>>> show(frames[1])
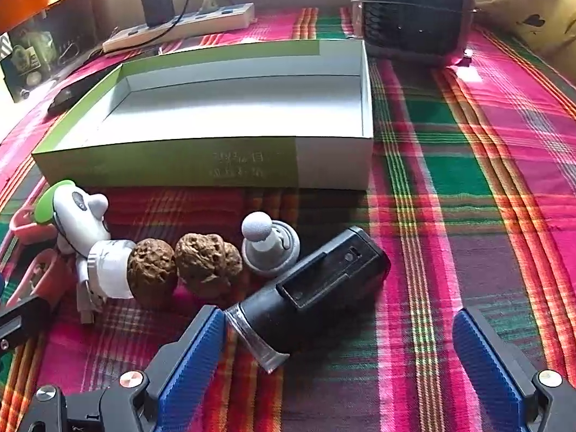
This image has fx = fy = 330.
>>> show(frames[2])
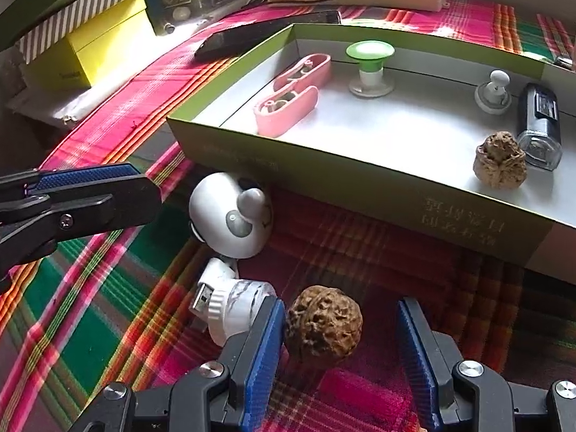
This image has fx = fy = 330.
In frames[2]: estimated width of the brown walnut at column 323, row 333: 3 cm
